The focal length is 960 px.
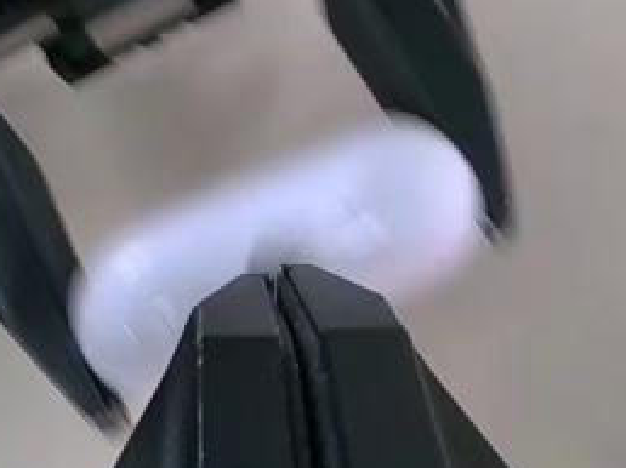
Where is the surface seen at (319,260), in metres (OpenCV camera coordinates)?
(0.000, 0.003, 0.114)

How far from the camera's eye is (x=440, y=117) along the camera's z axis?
0.438ft

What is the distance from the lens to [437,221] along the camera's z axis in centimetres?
12.4

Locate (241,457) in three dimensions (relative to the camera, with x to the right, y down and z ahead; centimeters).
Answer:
(-0.5, 1.5, 6.5)

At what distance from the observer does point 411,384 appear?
73 millimetres

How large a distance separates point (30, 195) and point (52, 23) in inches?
1.92

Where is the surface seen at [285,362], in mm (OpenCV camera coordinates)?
(-2, 10, 76)

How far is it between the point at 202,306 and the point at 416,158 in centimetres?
4.9

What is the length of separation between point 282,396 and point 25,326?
60mm

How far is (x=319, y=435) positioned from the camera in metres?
0.069

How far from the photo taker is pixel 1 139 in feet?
0.424

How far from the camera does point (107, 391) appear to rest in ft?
0.395

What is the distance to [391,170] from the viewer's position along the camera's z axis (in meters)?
0.123

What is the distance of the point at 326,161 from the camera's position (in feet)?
0.404

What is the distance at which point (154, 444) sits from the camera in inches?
2.68
